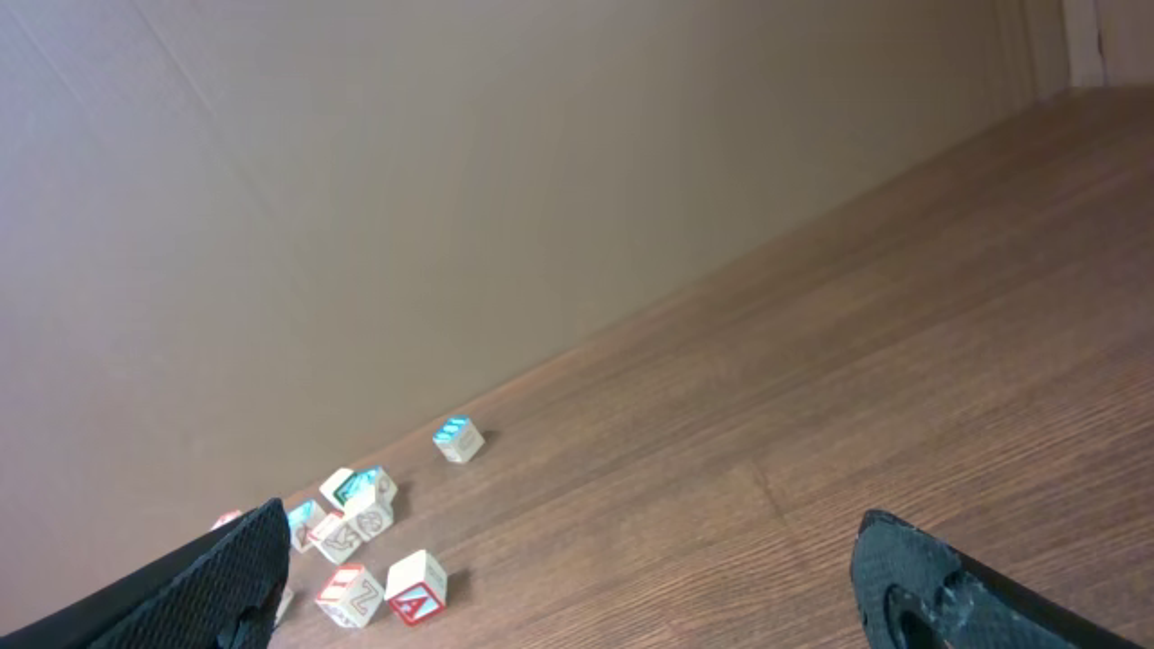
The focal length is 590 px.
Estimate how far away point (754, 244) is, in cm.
62.3
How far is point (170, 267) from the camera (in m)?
0.578
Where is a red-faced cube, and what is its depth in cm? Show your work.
Position in the image: (419, 579)
Edges: (402, 559), (430, 616)
Apparent span = sqrt((430 - 402)**2 + (616 - 559)**2) = 64 px
Actual span ~ 4.1 cm
Distance from the camera = focal length * actual span / apparent span = 590 * 4.1 / 64 = 37.8 cm
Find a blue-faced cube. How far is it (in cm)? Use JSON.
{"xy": [458, 440], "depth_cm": 54.0}
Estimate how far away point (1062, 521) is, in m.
0.245
